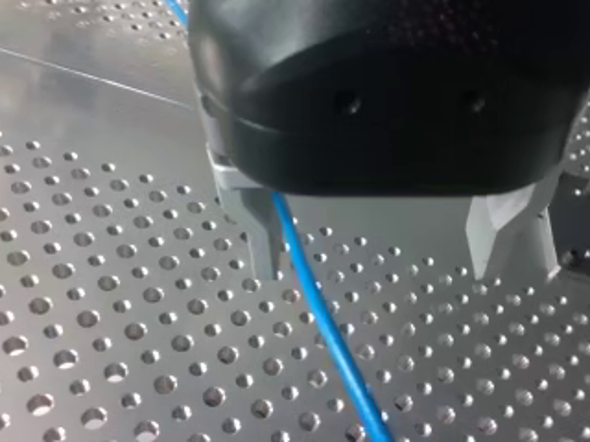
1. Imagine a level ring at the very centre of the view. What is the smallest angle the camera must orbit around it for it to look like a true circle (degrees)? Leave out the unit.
45
